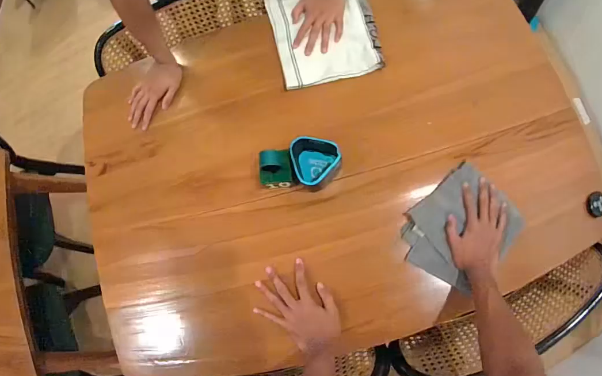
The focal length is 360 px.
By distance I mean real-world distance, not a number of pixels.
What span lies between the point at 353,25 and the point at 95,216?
2.488 ft

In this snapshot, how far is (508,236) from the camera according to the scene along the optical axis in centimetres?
61.4

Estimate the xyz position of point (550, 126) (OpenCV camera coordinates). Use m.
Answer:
(0.555, -0.117, 0.637)

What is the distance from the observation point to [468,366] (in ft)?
1.866

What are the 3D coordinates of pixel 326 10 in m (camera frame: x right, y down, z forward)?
(0.057, -0.403, 0.734)

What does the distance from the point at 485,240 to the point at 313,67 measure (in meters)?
0.501

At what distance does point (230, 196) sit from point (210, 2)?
0.510 m

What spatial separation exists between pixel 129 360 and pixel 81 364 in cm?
57.3

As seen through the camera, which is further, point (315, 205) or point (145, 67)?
point (145, 67)

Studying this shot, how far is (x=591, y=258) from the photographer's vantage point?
58.9cm

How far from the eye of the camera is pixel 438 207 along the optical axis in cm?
64.8

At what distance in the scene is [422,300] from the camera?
62.6 centimetres

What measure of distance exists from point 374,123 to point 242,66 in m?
0.325

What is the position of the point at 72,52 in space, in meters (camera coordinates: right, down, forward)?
(-1.464, -0.801, 1.785)

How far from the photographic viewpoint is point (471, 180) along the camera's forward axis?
645 millimetres

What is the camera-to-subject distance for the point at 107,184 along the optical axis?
0.753 m

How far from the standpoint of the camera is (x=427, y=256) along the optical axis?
2.080ft

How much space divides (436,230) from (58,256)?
1686 mm

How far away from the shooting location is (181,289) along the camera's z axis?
2.275ft
